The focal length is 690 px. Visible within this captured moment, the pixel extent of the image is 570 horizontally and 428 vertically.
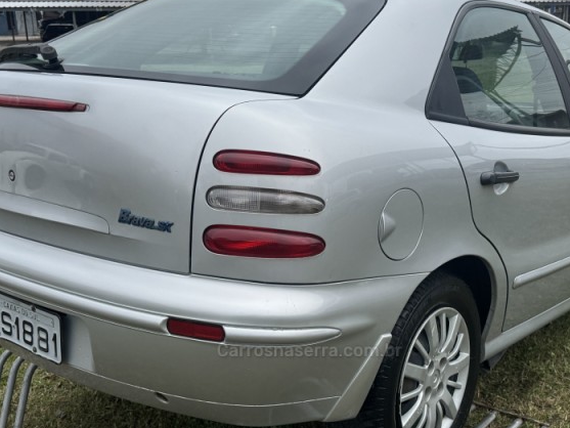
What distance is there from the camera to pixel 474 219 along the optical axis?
205 centimetres

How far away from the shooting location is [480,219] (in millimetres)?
2083

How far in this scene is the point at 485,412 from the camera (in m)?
2.62

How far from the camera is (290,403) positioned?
174 centimetres

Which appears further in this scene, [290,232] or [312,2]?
[312,2]

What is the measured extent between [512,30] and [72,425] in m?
2.23

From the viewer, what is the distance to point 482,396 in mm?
2731

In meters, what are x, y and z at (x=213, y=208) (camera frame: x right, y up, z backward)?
(-0.17, 0.01, -1.62)

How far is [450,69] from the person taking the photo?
218 cm

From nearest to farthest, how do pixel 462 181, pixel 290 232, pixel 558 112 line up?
pixel 290 232, pixel 462 181, pixel 558 112

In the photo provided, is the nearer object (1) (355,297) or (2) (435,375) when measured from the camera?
(1) (355,297)

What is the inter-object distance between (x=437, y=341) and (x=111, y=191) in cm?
105

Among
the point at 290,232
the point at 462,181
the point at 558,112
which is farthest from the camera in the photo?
the point at 558,112

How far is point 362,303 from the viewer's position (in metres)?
1.70

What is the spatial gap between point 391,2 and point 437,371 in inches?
45.8

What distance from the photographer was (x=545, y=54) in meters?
2.72

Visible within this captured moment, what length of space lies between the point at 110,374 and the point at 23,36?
51573 mm

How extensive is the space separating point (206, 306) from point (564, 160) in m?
1.53

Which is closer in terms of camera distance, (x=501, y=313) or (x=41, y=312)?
(x=41, y=312)

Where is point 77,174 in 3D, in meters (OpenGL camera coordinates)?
(-0.53, 0.10, -1.79)

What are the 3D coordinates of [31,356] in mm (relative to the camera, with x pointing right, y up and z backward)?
(-732, -413, -2020)

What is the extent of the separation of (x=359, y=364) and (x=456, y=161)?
66 cm

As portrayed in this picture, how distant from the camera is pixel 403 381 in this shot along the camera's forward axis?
78.4 inches
